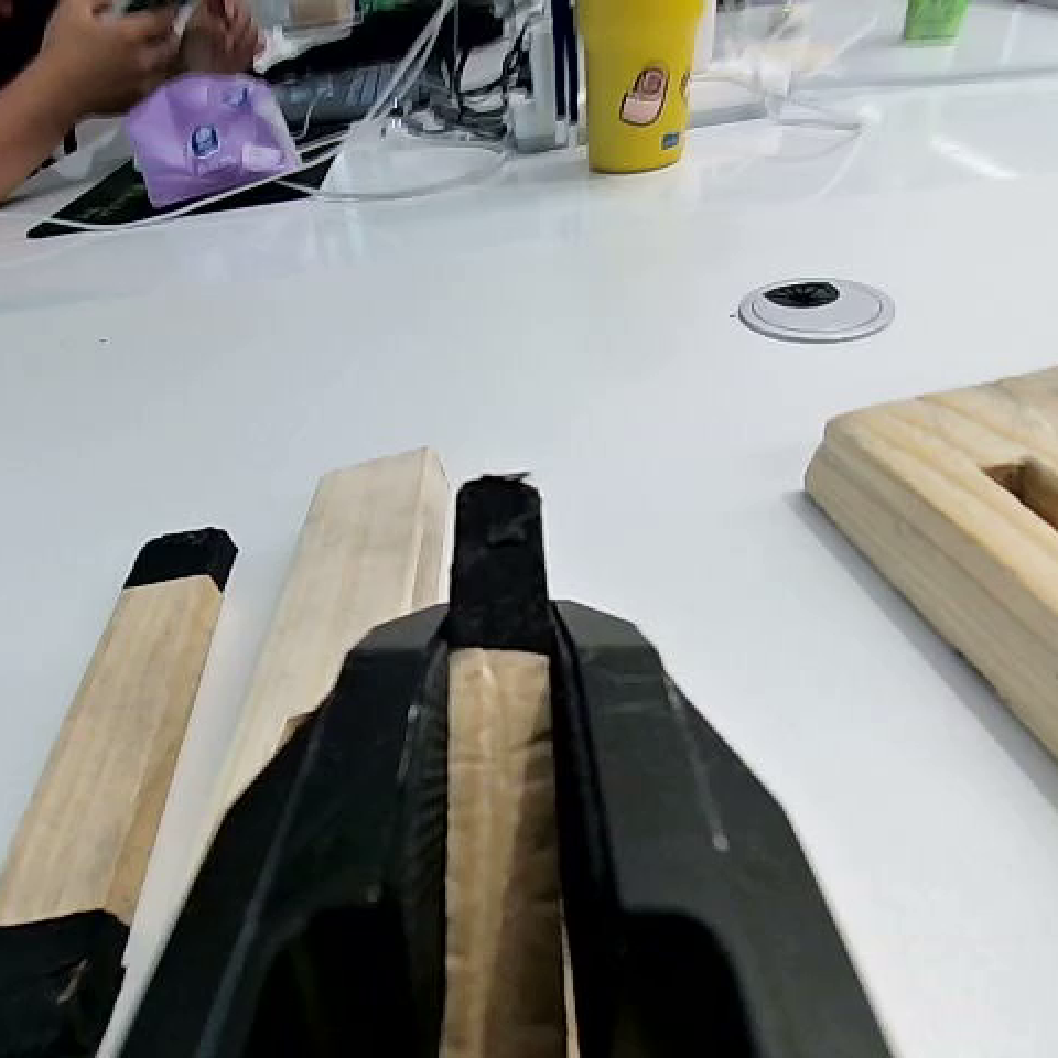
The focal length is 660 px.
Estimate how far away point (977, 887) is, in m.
0.112
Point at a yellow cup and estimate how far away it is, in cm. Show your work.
Position in the image: (638, 38)
Endpoints: (587, 85), (686, 85)
Size in the image = 686 - 587 = 99 px
Actual size: about 6.5 cm
Distance = focal length * actual size / size in the image = 660 * 6.5 / 99 = 43.3 cm
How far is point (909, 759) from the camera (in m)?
0.130
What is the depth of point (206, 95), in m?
0.532
